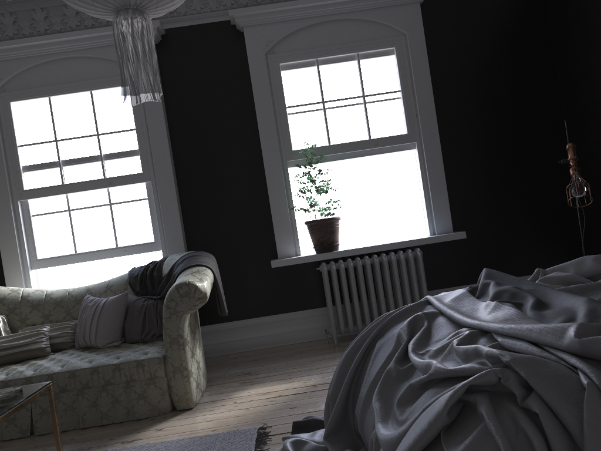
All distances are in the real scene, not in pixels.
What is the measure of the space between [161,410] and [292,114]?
3144 mm

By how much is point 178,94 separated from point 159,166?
800 mm

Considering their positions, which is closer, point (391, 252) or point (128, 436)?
point (128, 436)

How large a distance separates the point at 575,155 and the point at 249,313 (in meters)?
3.39

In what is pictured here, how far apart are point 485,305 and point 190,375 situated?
90.6 inches

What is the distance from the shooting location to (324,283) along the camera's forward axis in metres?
5.15

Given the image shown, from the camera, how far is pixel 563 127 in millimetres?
5575

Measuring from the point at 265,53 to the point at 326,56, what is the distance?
0.63m

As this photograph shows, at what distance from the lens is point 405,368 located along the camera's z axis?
2157 millimetres

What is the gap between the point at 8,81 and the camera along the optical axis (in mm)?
5304

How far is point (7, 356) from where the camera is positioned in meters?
4.24

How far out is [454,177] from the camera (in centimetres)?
555

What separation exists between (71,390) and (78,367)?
0.17m

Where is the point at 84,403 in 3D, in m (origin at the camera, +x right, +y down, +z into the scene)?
(-1.57, 1.22, 3.79)

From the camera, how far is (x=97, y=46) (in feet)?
17.3

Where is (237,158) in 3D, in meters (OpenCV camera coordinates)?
(-0.66, -0.82, 5.48)

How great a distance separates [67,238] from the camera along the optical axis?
5.41 metres

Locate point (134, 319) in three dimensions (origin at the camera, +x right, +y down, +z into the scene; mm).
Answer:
(-1402, 706, 4384)

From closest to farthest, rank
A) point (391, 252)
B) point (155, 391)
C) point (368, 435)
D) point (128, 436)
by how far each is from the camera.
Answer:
1. point (368, 435)
2. point (128, 436)
3. point (155, 391)
4. point (391, 252)

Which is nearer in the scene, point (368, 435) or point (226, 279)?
point (368, 435)

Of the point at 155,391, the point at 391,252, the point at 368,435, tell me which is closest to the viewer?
the point at 368,435

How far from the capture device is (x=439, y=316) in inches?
101

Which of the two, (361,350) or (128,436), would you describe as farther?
(128,436)
